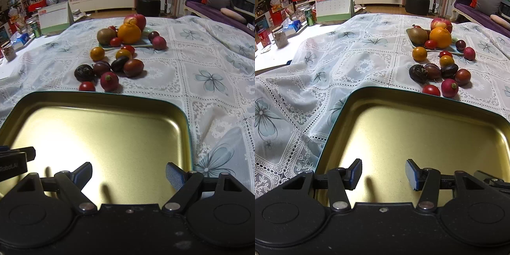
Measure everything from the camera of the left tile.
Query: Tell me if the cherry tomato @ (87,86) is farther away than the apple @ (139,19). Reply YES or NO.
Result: NO
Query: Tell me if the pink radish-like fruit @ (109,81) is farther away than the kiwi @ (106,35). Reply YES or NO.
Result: NO
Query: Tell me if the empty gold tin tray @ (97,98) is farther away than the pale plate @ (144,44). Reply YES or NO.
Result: NO
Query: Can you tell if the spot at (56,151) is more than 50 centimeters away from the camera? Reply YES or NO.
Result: NO
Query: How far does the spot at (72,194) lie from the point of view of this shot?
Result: Somewhere near 6.4 centimeters.
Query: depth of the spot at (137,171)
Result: Close to 19.0 centimeters.
